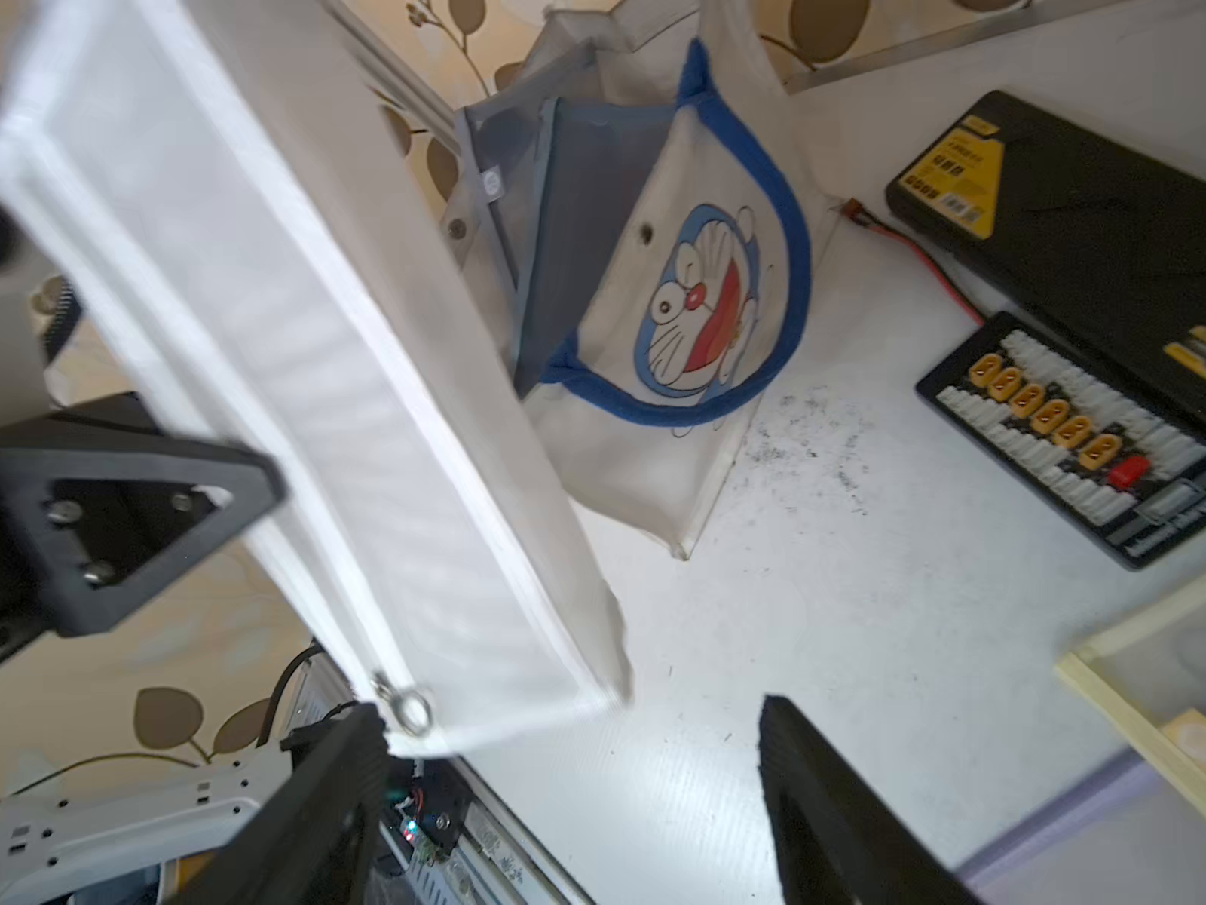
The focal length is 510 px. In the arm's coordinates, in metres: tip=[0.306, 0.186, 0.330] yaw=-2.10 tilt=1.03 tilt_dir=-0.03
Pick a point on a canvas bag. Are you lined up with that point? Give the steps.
Canvas bag: at (642, 400)
Spot straight below the gripper: (876, 687)
Error right in the image ≈ -0.069 m
Error up in the image ≈ 0.150 m
Image right, in the arm's axes = (cos(yaw), sin(yaw)) = (cos(-2.10), sin(-2.10)) = (-0.505, -0.863)
Image up, in the arm's axes = (-sin(yaw), cos(yaw)) = (0.863, -0.505)
Move = error right · image right + error up · image up = -0.069 · (-0.505, -0.863) + 0.150 · (0.863, -0.505) = (0.164, -0.016) m
Target = tip + move = (0.306, 0.186) + (0.164, -0.016) = (0.470, 0.170) m
Length of the move = √(0.164² + (-0.016)²) = 0.165 m
Lined up (within 0.02 m)? 0.165 ≥ 0.02, so no
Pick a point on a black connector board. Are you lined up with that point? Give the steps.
Black connector board: at (1140, 479)
Spot straight below the gripper: (876, 687)
Error right in the image ≈ 0.145 m
Error up in the image ≈ 0.096 m
Image right, in the arm's axes = (cos(yaw), sin(yaw)) = (cos(-2.10), sin(-2.10)) = (-0.505, -0.863)
Image up, in the arm's axes = (-sin(yaw), cos(yaw)) = (0.863, -0.505)
Move = error right · image right + error up · image up = 0.145 · (-0.505, -0.863) + 0.096 · (0.863, -0.505) = (0.010, -0.174) m
Target = tip + move = (0.306, 0.186) + (0.010, -0.174) = (0.316, 0.012) m
Length of the move = √(0.010² + (-0.174)²) = 0.174 m
Lined up (within 0.02 m)? 0.174 ≥ 0.02, so no
